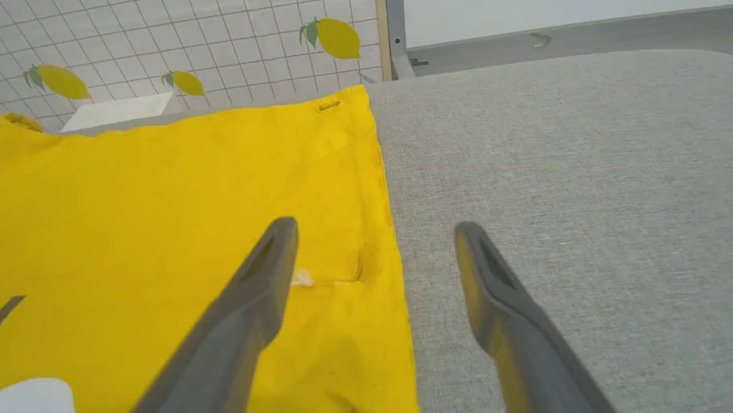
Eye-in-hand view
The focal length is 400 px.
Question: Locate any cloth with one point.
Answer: (127, 261)

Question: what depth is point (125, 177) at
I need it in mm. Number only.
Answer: 286

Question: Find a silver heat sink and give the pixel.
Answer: No silver heat sink visible

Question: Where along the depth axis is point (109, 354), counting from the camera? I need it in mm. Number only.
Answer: 187

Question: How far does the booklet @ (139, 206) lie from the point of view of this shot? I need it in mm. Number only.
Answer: Not in frame

